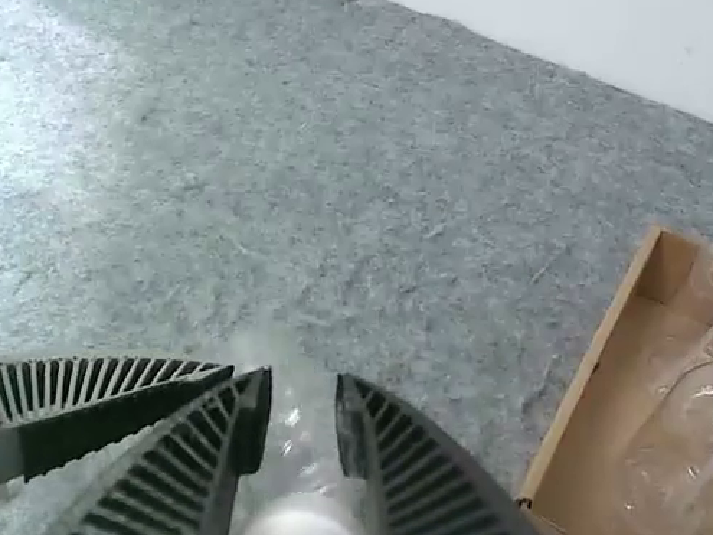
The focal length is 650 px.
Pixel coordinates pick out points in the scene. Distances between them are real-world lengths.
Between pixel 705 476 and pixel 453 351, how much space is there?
127 mm

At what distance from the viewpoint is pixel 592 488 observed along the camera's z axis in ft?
0.926

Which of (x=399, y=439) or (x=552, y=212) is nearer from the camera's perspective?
(x=399, y=439)

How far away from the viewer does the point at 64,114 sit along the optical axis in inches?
17.66

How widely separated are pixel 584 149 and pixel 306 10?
9.61 inches

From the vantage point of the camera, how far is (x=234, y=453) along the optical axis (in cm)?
10.5

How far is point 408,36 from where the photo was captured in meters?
0.482

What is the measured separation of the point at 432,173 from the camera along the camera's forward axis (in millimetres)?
399

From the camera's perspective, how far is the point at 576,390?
0.837ft

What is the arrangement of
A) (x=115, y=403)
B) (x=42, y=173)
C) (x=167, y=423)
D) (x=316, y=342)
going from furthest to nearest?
(x=42, y=173) → (x=316, y=342) → (x=115, y=403) → (x=167, y=423)

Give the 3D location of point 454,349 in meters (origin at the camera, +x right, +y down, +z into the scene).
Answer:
(0.049, 0.041, 0.325)

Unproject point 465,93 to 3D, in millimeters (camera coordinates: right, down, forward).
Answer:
(74, -119, 442)

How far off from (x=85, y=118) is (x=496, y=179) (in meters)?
0.279

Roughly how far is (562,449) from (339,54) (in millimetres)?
316

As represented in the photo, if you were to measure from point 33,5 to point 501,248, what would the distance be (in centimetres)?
43.9

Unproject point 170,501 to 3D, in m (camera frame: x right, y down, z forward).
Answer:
(-0.025, 0.032, 0.088)

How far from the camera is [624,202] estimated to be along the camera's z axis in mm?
379

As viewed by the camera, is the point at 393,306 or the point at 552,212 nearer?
the point at 393,306

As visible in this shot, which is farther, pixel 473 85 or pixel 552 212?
pixel 473 85

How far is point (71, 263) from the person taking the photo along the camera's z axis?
36.9 centimetres

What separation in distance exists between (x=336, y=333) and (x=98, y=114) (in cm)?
24.5

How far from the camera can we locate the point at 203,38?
0.494 meters

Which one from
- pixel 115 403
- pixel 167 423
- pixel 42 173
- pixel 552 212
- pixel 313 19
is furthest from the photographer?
pixel 313 19
